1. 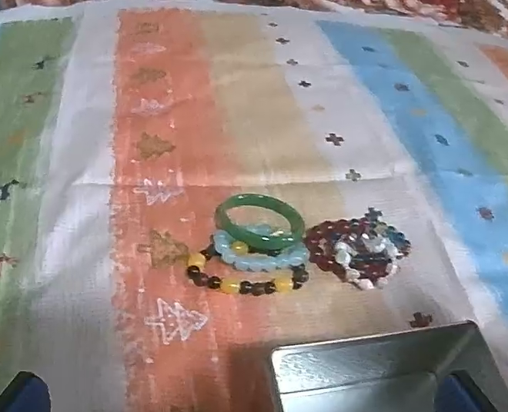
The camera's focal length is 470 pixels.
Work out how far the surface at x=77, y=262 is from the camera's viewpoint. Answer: Roughly 34.0 centimetres.
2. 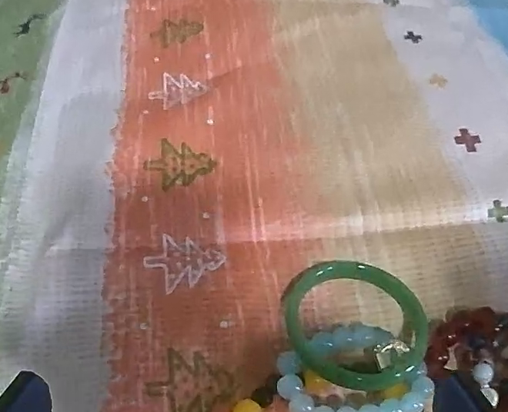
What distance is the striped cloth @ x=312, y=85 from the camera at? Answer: Roughly 32.2 centimetres.
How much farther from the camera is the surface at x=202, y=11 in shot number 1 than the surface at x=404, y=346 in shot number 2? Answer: 48.3 centimetres.
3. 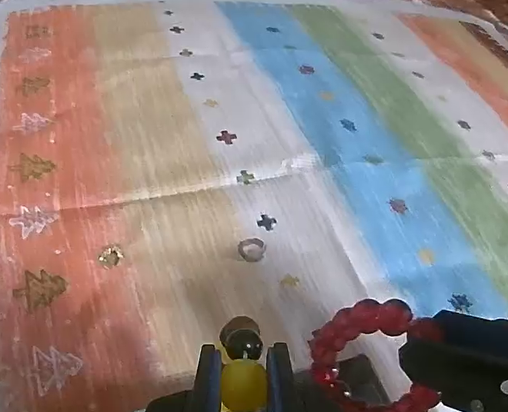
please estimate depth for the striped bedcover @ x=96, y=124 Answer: Roughly 45.3 centimetres.
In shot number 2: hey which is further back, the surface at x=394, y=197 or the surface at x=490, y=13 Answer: The surface at x=490, y=13.
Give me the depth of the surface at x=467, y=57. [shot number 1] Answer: Roughly 75.8 centimetres.
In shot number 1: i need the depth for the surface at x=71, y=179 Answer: Roughly 40.3 centimetres.
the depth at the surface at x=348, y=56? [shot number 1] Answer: Roughly 65.7 centimetres.
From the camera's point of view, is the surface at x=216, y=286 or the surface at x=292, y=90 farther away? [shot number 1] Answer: The surface at x=292, y=90.
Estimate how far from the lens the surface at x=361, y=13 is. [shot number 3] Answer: Roughly 76.6 centimetres.
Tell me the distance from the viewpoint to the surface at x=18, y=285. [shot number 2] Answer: Roughly 23.3 centimetres.
